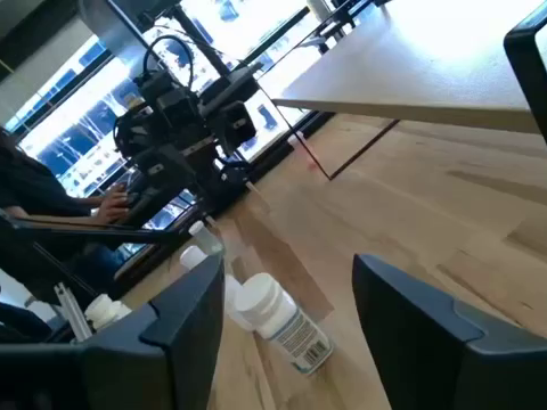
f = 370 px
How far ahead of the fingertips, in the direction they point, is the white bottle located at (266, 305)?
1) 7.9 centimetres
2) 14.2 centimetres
2)
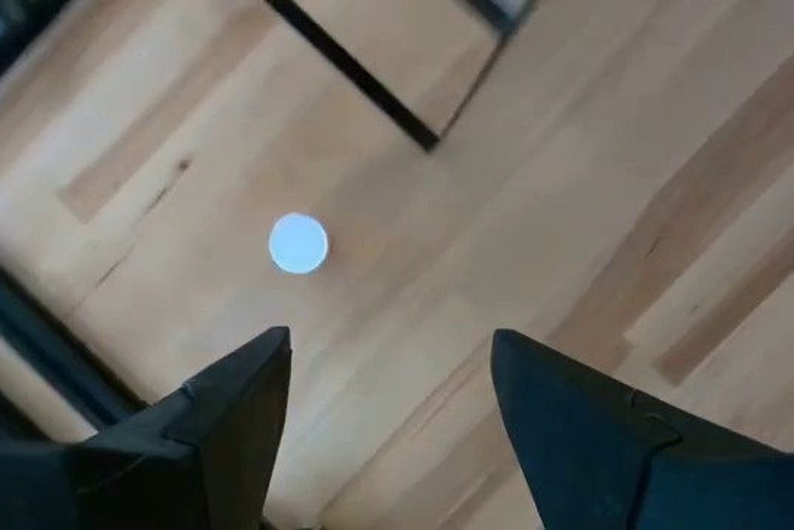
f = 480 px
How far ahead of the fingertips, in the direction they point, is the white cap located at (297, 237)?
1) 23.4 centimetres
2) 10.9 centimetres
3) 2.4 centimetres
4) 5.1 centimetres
2)
